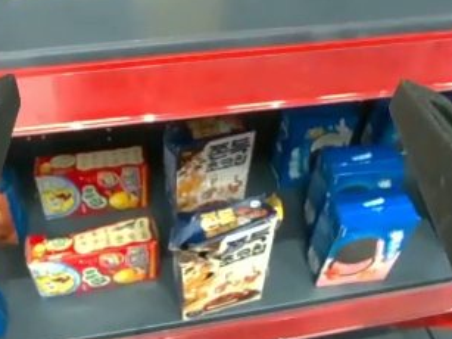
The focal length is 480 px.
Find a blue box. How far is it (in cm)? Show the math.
Position in the image: (365, 226)
Endpoints: (309, 241), (410, 233)
Size in the image = sqrt((410 - 309)**2 + (241 - 233)**2) = 101 px
Actual size ~ 11.7 cm
Depth = focal length * actual size / size in the image = 480 * 11.7 / 101 = 55.6 cm
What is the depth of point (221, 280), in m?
0.536
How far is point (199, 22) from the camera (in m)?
0.308
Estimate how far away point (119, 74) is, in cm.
27.9
